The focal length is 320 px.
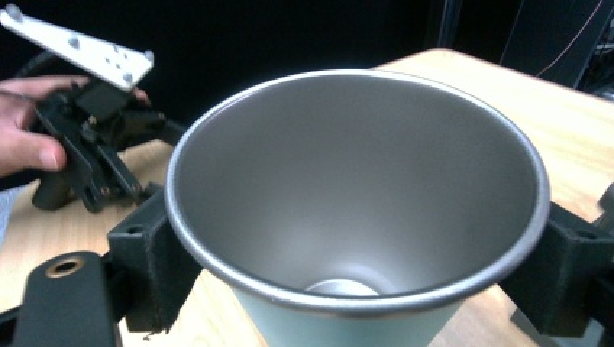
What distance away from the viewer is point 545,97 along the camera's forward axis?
368mm

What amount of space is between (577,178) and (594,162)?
0.105ft

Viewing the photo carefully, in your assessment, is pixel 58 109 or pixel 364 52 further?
pixel 364 52

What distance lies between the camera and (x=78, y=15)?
708 mm

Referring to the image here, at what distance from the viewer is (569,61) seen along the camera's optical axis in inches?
45.65

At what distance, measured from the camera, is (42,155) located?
211 mm

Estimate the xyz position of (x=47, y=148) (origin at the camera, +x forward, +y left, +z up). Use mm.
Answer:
(211, 175, 17)

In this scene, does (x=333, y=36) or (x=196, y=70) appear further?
(x=333, y=36)

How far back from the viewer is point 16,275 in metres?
0.238

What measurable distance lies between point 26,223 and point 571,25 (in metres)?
1.525

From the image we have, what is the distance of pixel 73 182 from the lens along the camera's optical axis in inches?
8.91

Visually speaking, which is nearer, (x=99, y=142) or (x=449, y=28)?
(x=99, y=142)

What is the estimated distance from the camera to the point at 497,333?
177 mm

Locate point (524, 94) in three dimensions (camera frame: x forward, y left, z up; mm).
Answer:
(377, -263, 95)

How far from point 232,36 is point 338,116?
913 millimetres

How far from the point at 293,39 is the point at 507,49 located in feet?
2.603

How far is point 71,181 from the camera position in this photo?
0.743ft
